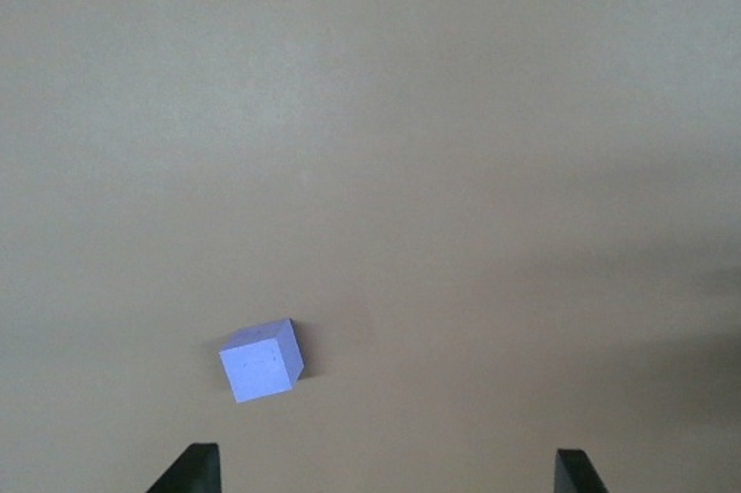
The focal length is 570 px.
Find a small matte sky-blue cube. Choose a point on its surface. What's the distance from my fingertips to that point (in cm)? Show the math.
Where the fingertips would meet: at (388, 478), depth ≈ 16.4 cm
Small matte sky-blue cube: at (261, 358), depth ≈ 57.6 cm
Forward = object depth − fingertip depth = 57.6 − 16.4 = 41.2 cm
Right of the fingertips ≈ -15.4 cm
Down from the fingertips ≈ 3.5 cm
Distance = √(forward² + right² + down²) = √(41.2² + (-15.4)² + 3.5²) = 44.1 cm
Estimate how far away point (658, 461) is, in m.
0.667
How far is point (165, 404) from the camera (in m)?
0.653
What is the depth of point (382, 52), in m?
0.560
